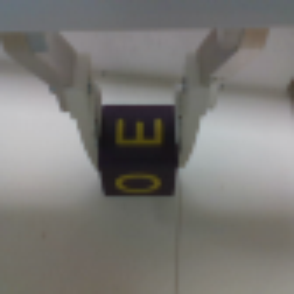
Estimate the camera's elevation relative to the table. 20.0 centimetres
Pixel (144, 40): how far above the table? 3.7 centimetres
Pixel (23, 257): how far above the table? 0.0 centimetres
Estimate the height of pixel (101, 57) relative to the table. 1.8 centimetres
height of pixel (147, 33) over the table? 4.3 centimetres
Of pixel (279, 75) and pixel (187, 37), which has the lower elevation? Pixel (279, 75)
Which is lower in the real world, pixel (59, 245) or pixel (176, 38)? Pixel (59, 245)
